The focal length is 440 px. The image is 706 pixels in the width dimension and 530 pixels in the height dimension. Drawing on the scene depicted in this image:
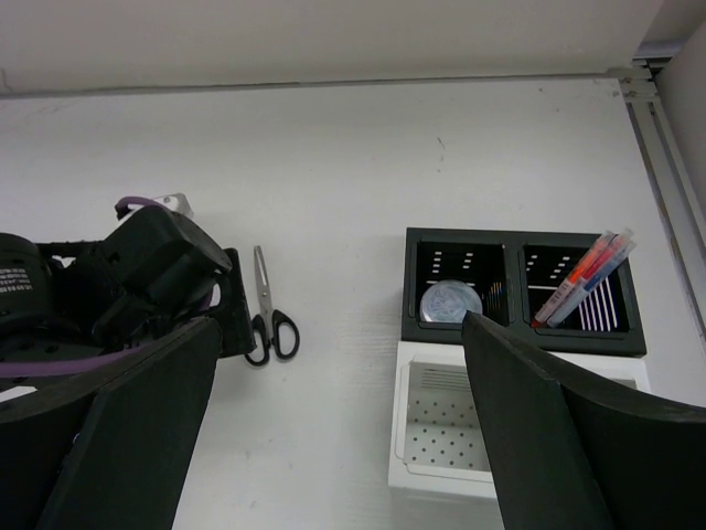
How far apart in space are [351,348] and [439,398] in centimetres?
11.2

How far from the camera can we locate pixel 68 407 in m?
0.074

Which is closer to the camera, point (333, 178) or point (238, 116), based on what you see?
point (333, 178)

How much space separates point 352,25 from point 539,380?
0.643 m

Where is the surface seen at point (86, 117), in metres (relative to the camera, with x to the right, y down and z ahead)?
(-0.439, -0.246, 0.705)

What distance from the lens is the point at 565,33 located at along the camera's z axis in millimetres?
605

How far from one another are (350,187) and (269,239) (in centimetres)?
12.8

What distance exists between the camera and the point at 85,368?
233mm

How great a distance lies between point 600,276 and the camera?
365mm

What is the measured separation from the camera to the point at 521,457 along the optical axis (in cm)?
9.9

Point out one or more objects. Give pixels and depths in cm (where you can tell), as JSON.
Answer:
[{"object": "white container", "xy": [441, 432], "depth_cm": 42.0}, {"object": "round clear tub", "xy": [450, 303]}]

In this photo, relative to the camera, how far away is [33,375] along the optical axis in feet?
0.728

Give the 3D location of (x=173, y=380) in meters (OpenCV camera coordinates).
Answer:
(-0.047, 0.029, 0.113)

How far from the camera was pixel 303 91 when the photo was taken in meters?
0.684

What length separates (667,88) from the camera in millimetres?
639

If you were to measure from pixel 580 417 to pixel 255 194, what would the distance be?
0.567 metres

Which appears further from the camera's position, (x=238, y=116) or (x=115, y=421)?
(x=238, y=116)

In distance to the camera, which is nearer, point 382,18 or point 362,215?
point 362,215
